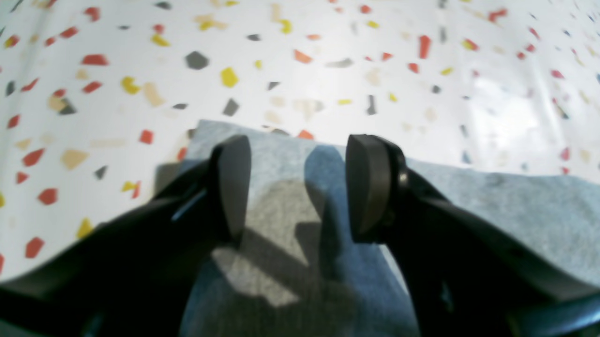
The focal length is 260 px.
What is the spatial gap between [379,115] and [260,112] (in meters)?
0.072

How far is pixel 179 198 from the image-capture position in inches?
2.80

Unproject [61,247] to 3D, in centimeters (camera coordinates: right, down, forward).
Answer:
(-11.4, 3.6, 11.8)

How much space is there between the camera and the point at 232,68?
0.156m

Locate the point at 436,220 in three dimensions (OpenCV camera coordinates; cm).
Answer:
(3.5, 1.3, 6.8)

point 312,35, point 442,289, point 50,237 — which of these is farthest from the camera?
point 312,35

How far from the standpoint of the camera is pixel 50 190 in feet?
0.409

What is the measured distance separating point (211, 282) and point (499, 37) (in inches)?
9.74

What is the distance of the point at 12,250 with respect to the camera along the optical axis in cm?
11.5

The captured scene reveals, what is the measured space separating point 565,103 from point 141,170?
0.892ft

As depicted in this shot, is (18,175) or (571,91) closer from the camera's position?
(18,175)

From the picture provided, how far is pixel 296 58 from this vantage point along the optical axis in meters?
0.163

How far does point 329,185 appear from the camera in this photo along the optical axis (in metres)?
0.136

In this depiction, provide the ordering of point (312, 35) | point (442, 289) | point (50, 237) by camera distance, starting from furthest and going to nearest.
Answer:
point (312, 35) > point (50, 237) > point (442, 289)

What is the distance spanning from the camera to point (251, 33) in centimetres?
16.5

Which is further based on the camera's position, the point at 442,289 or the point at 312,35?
the point at 312,35

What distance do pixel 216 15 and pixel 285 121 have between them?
90mm

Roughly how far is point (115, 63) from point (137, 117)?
1.56 inches

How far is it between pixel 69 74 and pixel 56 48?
0.069ft

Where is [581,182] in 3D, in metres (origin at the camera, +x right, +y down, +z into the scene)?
(0.164, 0.007, 0.148)

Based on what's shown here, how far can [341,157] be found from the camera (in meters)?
0.143

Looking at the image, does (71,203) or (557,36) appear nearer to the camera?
(71,203)

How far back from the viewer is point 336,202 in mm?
131
